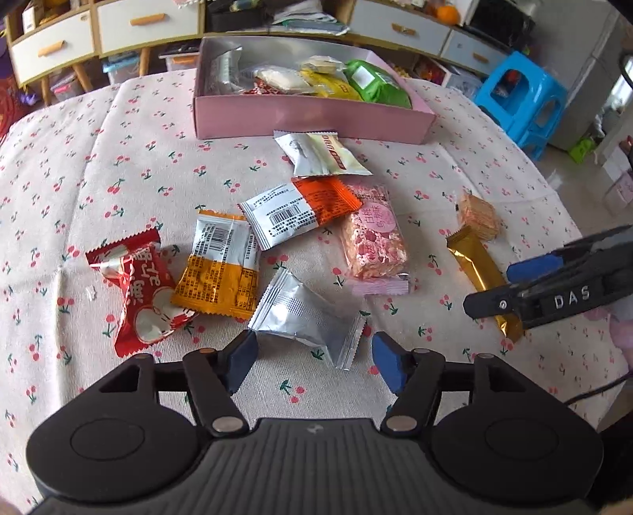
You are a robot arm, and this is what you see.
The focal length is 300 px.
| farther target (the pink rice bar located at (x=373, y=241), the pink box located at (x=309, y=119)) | The pink box |
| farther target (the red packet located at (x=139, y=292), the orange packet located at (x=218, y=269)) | The orange packet |
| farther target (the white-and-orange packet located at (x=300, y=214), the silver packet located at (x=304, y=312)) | The white-and-orange packet |
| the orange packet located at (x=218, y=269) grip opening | 0.043 m |
